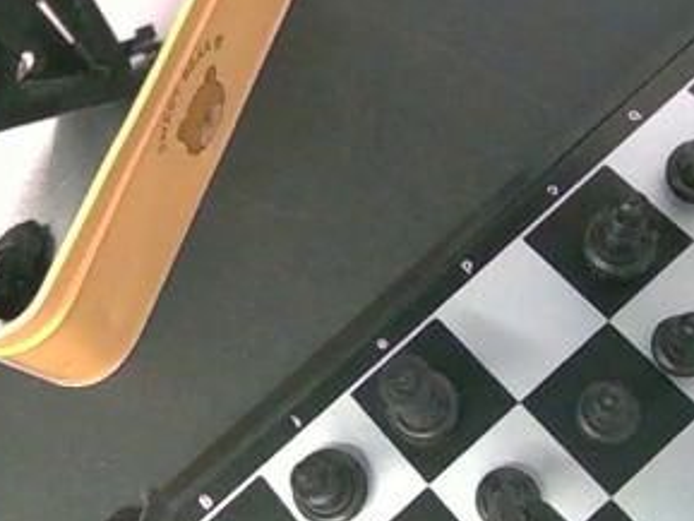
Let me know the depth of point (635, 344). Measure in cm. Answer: I'd say 24.4 centimeters.
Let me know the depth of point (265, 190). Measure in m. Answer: The depth is 0.295 meters.
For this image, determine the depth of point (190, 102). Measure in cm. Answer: Point (190, 102) sits about 27.3 centimeters away.
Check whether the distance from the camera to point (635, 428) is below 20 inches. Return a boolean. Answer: true
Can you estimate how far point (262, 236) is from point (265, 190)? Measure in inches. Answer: Best guess: 0.6 inches.
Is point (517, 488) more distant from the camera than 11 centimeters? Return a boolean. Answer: true
